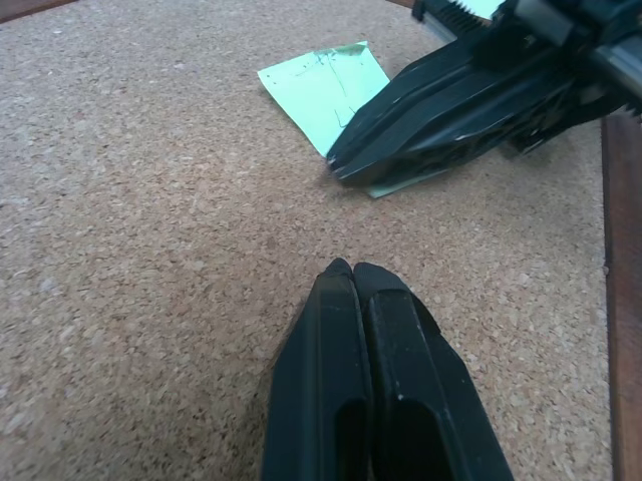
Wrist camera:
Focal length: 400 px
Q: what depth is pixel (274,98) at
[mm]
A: Maybe 163 millimeters.
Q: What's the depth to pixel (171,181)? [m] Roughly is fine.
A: Close to 0.12 meters.
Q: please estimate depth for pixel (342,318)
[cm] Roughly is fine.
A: Maybe 7 centimeters.
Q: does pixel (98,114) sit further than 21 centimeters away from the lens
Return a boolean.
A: false
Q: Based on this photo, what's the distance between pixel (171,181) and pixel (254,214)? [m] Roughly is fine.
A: The distance is about 0.03 meters.
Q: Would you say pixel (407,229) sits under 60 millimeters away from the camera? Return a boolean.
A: false
